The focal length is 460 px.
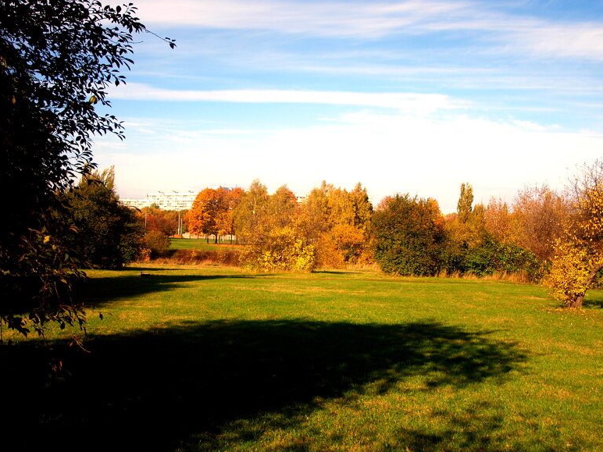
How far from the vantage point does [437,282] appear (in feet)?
91.8

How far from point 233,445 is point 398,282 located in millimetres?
24001

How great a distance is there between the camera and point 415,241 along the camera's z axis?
109 ft

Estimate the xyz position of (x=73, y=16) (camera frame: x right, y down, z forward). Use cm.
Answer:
(-230, -212, 489)

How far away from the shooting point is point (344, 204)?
54.0 meters

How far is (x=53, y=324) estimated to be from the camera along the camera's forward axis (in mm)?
12035

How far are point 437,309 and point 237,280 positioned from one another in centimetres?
1319

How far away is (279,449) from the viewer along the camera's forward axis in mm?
5082

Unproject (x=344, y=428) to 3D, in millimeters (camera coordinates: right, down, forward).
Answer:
(549, 2605, 5703)

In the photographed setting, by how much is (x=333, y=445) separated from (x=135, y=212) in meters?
39.3

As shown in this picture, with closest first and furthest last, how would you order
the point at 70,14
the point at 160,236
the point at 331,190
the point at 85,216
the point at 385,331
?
1. the point at 70,14
2. the point at 385,331
3. the point at 85,216
4. the point at 160,236
5. the point at 331,190

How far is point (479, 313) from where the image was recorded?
15.5 m

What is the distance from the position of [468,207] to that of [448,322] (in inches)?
1851

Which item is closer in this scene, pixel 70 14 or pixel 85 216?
pixel 70 14

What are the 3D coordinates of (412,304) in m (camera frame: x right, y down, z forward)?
(4.42, 3.13, 17.80)

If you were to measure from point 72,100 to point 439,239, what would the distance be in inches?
1244

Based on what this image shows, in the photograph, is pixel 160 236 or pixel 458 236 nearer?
pixel 458 236

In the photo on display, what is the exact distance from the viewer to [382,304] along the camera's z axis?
17.4 metres

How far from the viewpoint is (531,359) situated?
9.29 m

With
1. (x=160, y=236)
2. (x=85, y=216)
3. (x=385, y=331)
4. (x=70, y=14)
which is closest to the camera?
(x=70, y=14)

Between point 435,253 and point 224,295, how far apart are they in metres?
19.4

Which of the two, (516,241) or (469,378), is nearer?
(469,378)

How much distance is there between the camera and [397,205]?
34.2 m
